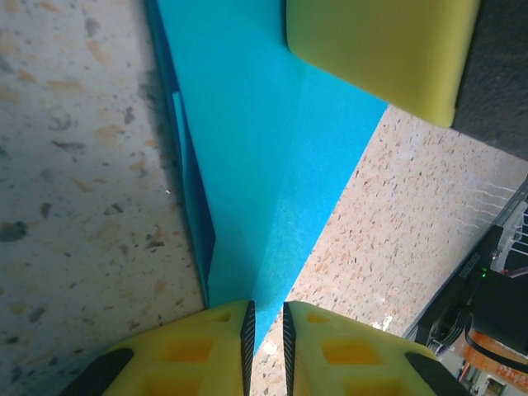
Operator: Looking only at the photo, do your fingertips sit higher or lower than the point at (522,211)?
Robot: Lower.
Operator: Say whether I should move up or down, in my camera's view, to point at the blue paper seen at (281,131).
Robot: Up.
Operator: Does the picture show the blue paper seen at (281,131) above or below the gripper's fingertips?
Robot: Above.
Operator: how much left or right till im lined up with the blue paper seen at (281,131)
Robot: Right 3 millimetres.
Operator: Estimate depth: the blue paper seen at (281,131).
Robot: 80 millimetres.
